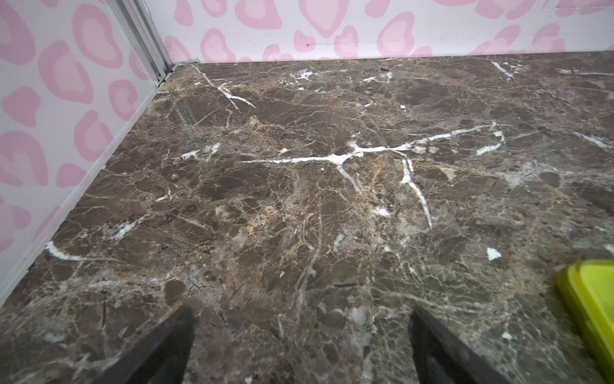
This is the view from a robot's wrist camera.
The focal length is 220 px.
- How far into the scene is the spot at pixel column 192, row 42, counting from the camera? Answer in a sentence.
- Seen from the camera, the spot at pixel column 192, row 42 lies at a depth of 0.375 m.
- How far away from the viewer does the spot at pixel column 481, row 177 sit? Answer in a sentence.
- Seen from the camera, the spot at pixel column 481, row 177 lies at a depth of 0.210 m.
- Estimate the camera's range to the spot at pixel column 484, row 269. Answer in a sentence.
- The range from the camera to the spot at pixel column 484, row 269 is 0.164 m.
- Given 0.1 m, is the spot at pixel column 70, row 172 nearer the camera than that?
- no
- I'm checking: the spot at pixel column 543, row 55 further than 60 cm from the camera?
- no
